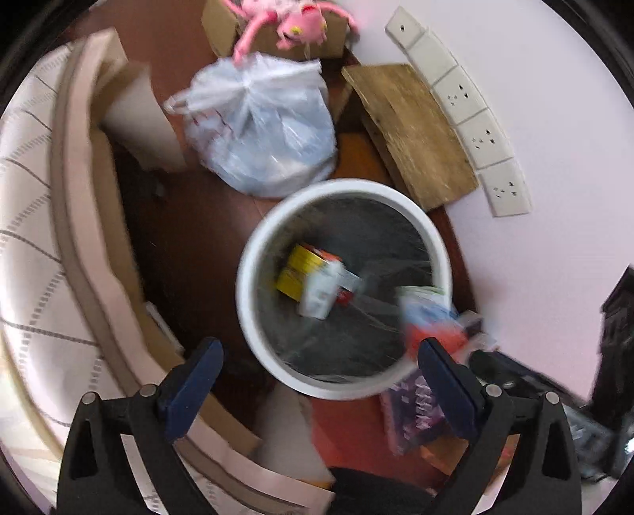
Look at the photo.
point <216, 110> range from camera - 334 mm
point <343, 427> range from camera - 551 mm
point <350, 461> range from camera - 564 mm
